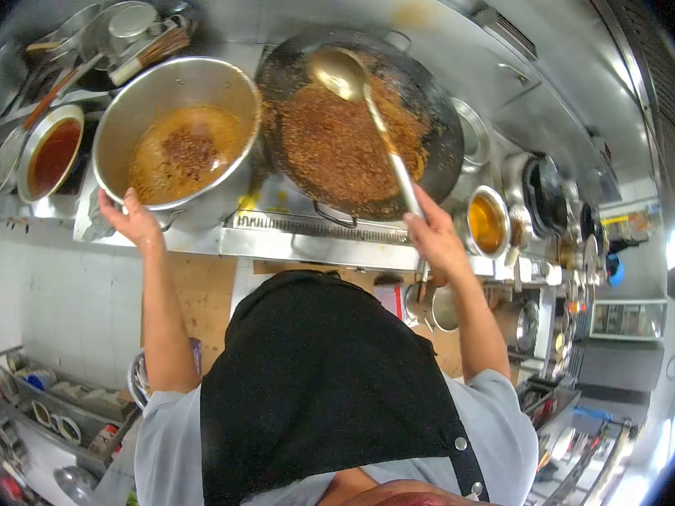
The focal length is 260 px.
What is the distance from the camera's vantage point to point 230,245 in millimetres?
714

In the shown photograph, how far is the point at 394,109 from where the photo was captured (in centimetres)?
79.1

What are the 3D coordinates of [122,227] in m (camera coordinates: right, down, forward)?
(-0.369, -0.045, 0.333)

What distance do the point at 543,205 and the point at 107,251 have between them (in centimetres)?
269.1

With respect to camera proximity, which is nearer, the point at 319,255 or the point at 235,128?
the point at 235,128

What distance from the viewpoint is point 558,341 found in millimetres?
1288

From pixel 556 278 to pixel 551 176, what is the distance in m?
0.669

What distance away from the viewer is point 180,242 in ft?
2.106

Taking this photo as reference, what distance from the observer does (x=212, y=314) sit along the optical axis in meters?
1.501

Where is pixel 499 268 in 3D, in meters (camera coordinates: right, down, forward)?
(0.753, 0.069, 1.036)

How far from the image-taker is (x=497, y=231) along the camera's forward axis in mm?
991

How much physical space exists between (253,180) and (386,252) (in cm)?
48.4

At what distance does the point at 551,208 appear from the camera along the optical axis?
4.027 feet

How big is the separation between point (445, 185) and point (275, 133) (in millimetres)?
501

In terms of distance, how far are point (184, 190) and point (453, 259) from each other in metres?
0.588

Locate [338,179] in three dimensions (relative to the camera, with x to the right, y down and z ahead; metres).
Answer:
(0.004, -0.187, 0.644)

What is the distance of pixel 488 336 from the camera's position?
1.260 ft

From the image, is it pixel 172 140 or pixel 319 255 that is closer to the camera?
pixel 172 140

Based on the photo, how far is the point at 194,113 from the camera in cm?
55.8

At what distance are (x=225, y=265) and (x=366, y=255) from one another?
125.6cm
